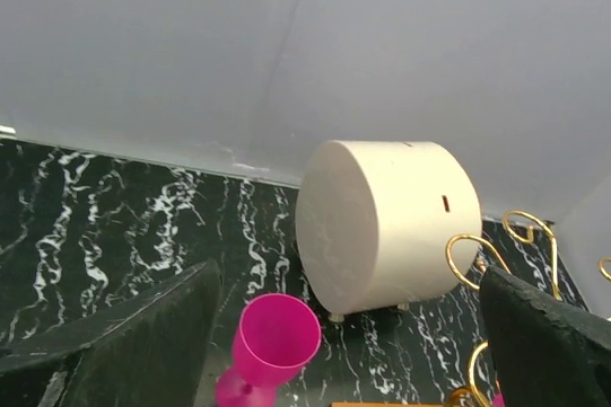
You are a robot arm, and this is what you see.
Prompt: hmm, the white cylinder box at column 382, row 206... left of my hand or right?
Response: right

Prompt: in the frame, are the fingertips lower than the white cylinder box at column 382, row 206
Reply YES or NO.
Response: YES

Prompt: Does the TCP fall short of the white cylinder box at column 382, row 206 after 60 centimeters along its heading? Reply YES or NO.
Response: NO

